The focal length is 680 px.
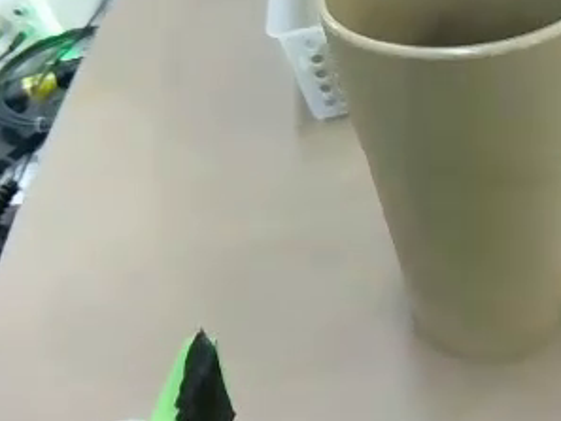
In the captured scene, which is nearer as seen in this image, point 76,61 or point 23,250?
point 23,250

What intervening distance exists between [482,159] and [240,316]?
17.0 cm

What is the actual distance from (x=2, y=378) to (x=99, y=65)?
287mm

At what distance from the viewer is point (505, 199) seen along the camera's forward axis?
19.6 centimetres

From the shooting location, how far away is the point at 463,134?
0.179 meters

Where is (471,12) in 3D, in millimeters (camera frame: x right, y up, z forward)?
(66, 70, 228)

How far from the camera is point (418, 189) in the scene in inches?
8.01

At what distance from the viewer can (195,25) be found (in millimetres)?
545

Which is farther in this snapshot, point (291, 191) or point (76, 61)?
point (76, 61)

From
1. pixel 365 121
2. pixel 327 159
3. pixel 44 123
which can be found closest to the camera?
pixel 365 121

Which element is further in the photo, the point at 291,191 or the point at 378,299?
the point at 291,191

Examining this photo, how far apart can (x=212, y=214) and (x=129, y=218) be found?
5.3 cm

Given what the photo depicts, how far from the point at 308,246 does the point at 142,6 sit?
1.146 ft

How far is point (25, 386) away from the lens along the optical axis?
0.324 m

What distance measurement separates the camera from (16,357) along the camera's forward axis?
33.7 centimetres

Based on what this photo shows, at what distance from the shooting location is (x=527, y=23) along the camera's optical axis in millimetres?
219

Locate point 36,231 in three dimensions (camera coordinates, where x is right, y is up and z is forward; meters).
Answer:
(-0.150, -0.015, 0.406)

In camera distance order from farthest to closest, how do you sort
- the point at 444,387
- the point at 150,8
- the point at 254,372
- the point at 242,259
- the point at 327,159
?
the point at 150,8 > the point at 327,159 > the point at 242,259 > the point at 254,372 > the point at 444,387

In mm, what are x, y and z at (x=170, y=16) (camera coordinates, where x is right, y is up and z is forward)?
(-97, 162, 566)

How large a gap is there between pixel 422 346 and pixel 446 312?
39mm

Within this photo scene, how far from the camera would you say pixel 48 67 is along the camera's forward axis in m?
0.808

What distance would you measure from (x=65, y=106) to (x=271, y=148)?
0.189 m

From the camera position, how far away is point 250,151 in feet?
1.343
